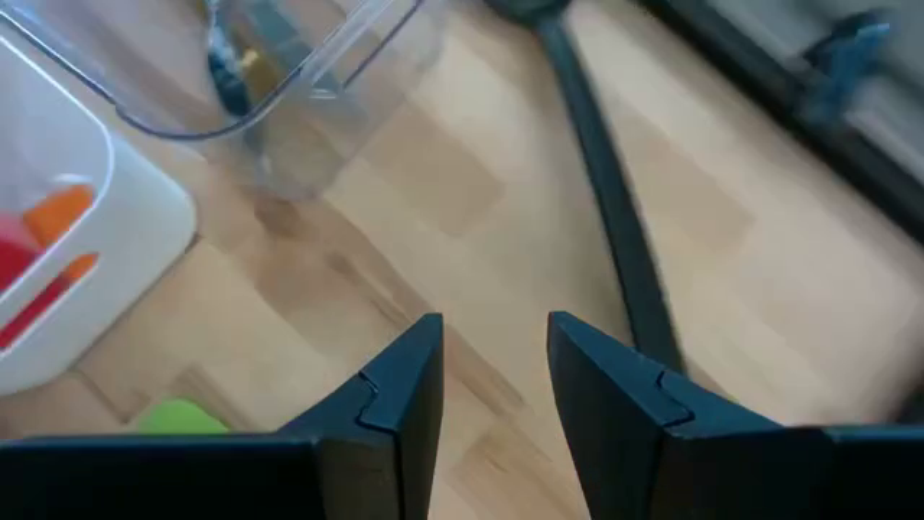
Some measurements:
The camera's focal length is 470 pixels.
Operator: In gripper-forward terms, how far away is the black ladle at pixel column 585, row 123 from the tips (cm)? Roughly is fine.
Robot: 18 cm.
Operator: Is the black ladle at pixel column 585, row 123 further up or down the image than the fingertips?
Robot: Up.
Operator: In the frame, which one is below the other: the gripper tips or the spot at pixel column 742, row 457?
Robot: The spot at pixel column 742, row 457.
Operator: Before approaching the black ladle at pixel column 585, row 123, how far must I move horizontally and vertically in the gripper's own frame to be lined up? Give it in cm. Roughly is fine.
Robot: Right 6 cm, then up 3 cm.
